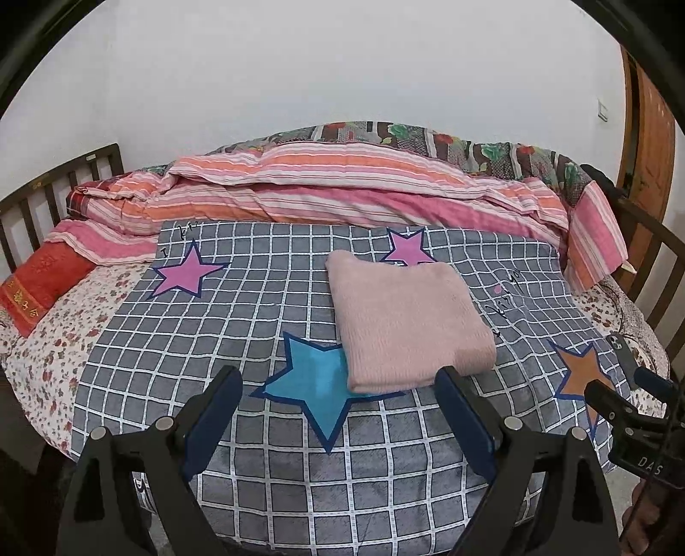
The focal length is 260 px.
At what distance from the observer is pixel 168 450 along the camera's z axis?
2.19 inches

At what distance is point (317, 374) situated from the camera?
310 millimetres

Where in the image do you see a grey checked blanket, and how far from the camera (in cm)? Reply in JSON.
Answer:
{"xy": [213, 324], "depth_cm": 37.2}

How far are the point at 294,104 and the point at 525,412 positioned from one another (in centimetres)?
89.0

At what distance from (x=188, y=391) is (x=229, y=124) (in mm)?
801

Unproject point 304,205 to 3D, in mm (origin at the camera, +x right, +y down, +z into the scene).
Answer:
(-76, -204, 552)

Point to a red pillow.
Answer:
(38, 278)

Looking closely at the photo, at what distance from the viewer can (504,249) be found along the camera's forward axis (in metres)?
0.526

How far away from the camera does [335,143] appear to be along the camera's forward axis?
56.4 centimetres

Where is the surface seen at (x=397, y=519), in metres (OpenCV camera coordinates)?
(0.059, 0.221, 0.187)

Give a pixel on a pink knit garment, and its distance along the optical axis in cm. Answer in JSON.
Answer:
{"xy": [407, 316], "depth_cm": 33.6}

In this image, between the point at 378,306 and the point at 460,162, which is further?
the point at 460,162

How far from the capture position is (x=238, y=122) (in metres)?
0.659

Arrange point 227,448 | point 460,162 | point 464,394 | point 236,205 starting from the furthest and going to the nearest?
point 460,162 > point 236,205 > point 227,448 > point 464,394

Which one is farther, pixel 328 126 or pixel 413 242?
pixel 328 126

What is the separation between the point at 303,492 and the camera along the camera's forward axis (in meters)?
0.210

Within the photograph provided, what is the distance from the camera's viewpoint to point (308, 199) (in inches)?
21.55

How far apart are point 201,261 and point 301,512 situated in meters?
0.509

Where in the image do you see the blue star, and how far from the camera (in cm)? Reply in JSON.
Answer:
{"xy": [317, 380], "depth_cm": 30.4}

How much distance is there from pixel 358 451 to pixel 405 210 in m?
0.484

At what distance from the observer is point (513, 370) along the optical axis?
0.302 m
